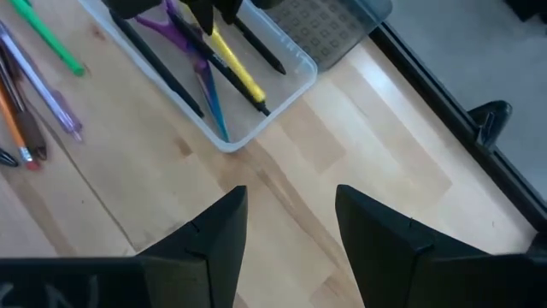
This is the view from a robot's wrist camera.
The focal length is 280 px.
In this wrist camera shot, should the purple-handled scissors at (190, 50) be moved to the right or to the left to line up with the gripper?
Right
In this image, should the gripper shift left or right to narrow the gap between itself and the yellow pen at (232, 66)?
Left
